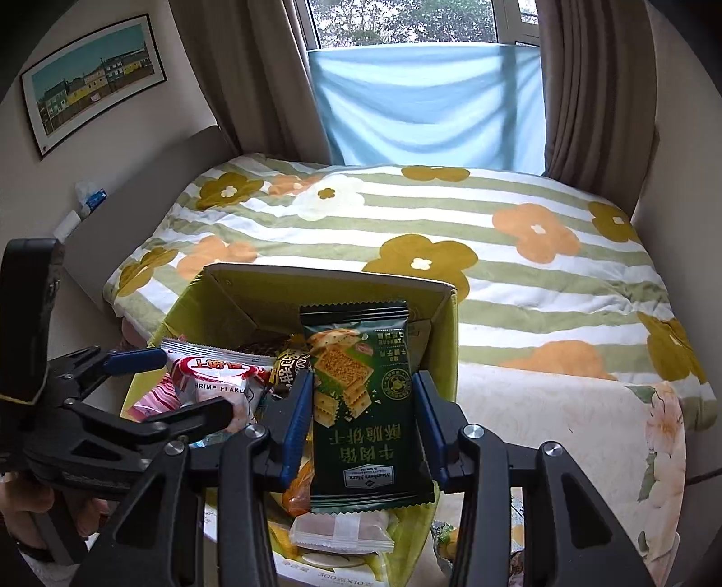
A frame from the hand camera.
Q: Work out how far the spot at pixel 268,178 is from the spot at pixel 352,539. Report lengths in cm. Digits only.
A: 121.0
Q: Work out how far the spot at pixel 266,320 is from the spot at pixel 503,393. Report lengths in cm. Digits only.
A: 31.0
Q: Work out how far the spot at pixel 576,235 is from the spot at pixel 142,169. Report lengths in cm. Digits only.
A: 162.2
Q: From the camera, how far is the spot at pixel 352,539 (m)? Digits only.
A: 0.137
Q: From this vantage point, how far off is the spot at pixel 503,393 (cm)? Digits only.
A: 26.4
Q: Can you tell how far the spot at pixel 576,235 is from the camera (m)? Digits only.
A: 0.608
